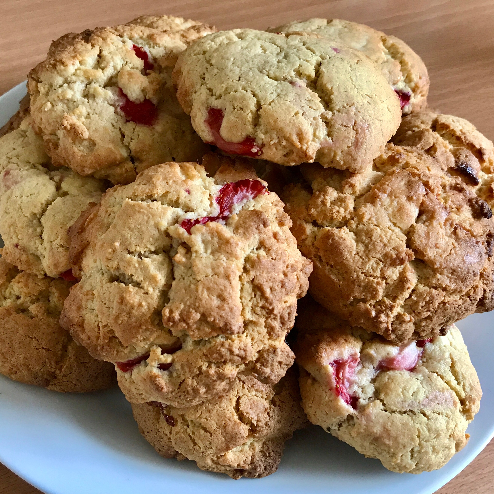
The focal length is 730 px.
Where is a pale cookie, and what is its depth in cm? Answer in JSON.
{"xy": [187, 281], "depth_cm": 22.5}
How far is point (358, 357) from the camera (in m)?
0.254
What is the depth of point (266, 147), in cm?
23.9
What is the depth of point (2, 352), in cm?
26.1
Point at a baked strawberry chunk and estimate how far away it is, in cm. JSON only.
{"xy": [228, 201], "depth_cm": 23.9}
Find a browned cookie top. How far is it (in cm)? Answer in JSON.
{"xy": [287, 98], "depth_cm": 23.9}
